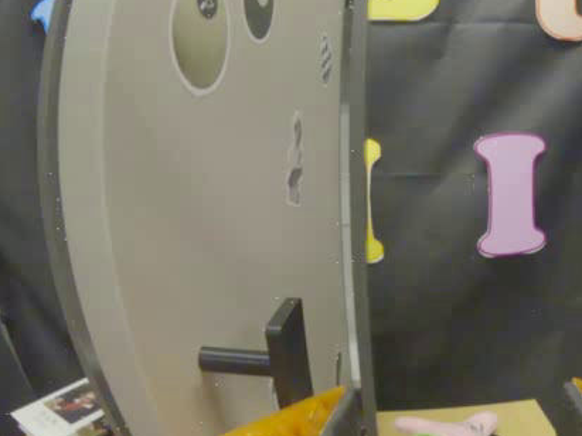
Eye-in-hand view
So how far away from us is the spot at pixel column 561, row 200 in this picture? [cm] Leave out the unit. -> 87.1
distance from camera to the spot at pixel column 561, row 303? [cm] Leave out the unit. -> 91.1
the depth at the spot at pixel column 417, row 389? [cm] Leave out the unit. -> 104.5
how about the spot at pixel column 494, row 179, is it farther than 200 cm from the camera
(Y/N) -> N
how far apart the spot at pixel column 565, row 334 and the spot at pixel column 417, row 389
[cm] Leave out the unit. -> 40.7
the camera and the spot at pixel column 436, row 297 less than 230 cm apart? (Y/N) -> Y
